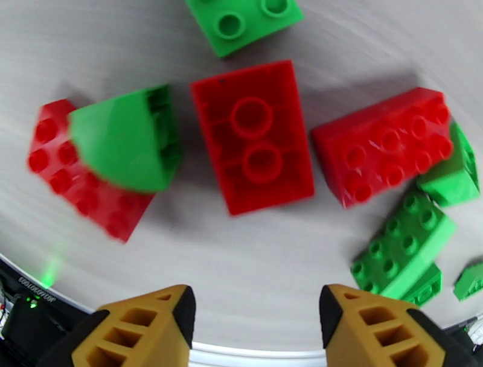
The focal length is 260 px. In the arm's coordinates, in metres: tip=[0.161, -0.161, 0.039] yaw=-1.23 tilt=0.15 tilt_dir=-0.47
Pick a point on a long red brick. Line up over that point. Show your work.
Long red brick: pixel (384, 150)
Going straight down, the gripper lands at: (244, 250)
Error right in the image ~ 0.051 m
Error up in the image ~ 0.057 m
Image right, in the arm's axes = (cos(yaw), sin(yaw)) = (cos(-1.23), sin(-1.23)) = (0.334, -0.942)
Image up, in the arm's axes = (-sin(yaw), cos(yaw)) = (0.942, 0.334)
Move = error right * image right + error up * image up = 0.051 * (0.334, -0.942) + 0.057 * (0.942, 0.334) = (0.071, -0.029) m
Goal = tip + move = (0.161, -0.161) + (0.071, -0.029) = (0.232, -0.190) m
Distance to move = sqrt(0.071**2 + (-0.029)**2) = 0.077 m
Lined up already (within 0.02 m)? 0.077 >= 0.02, so no
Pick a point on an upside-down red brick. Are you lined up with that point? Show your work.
Upside-down red brick: pixel (254, 136)
Going straight down, the gripper lands at: (244, 250)
Error right in the image ~ 0.001 m
Error up in the image ~ 0.061 m
Image right, in the arm's axes = (cos(yaw), sin(yaw)) = (cos(-1.23), sin(-1.23)) = (0.334, -0.942)
Image up, in the arm's axes = (-sin(yaw), cos(yaw)) = (0.942, 0.334)
Move = error right * image right + error up * image up = 0.001 * (0.334, -0.942) + 0.061 * (0.942, 0.334) = (0.058, 0.019) m
Goal = tip + move = (0.161, -0.161) + (0.058, 0.019) = (0.219, -0.142) m
Distance to move = sqrt(0.058**2 + 0.019**2) = 0.061 m
Lined up (within 0.02 m)? 0.061 >= 0.02, so no
